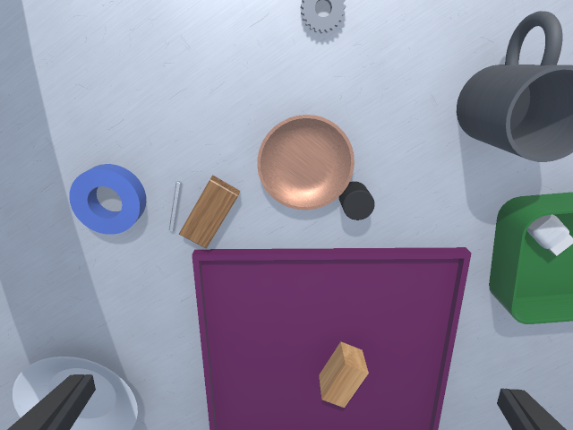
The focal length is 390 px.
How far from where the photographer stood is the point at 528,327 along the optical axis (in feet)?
1.459

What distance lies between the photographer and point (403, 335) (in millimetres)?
443

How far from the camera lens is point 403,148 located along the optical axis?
368mm

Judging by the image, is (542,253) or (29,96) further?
(542,253)

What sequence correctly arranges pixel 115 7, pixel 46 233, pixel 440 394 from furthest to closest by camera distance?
1. pixel 440 394
2. pixel 46 233
3. pixel 115 7

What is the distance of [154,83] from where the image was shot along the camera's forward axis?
34.5 centimetres

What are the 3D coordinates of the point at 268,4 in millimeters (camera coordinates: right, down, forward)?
(-15, -175, 324)

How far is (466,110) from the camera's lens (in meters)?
0.335

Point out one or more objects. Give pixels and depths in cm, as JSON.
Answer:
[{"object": "mug", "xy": [534, 107], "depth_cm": 34.3}, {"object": "cylinder", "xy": [356, 201], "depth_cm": 35.5}, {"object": "block", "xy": [209, 211], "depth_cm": 37.2}, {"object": "bowl", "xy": [305, 162], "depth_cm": 36.8}, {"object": "gear", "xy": [320, 21], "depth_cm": 31.9}]

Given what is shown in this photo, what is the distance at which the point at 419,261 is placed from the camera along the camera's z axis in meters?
0.409

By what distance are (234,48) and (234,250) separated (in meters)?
0.192

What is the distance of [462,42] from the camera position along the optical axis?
33.6 cm

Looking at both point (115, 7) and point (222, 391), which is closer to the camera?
point (115, 7)

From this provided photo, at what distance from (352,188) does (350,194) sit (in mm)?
10

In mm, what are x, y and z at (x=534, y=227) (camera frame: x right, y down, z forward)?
(243, 13, 381)

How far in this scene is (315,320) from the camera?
0.435 meters

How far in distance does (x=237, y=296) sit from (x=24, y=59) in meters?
0.296

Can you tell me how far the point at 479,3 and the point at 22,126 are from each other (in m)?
0.417
